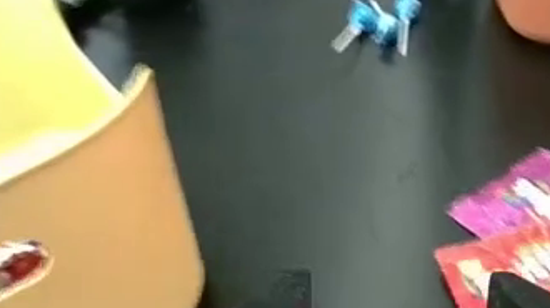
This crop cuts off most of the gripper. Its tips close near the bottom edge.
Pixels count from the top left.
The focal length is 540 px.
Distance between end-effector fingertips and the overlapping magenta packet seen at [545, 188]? 198 mm
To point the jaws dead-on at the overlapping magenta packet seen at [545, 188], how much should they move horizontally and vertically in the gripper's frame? 90 mm right / 33 mm down
